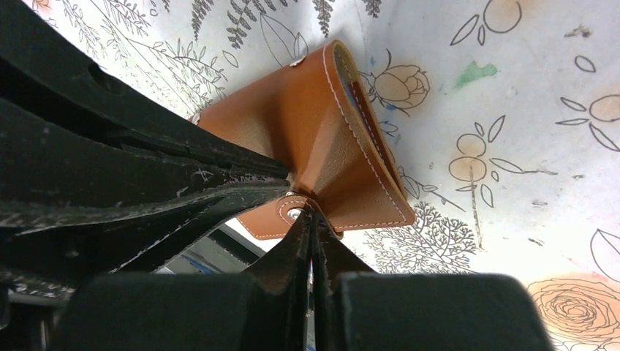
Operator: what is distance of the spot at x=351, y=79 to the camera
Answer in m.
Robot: Approximately 0.114 meters.
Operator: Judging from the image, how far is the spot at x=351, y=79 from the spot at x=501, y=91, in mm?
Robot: Estimated: 48 millimeters.
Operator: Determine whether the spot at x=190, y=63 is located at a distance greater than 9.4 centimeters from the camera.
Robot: yes
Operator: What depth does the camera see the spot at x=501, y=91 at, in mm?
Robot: Maybe 96 millimeters.
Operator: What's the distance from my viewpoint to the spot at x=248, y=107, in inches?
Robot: Maybe 5.3 inches.
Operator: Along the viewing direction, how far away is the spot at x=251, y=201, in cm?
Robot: I'd say 12.9 centimeters.
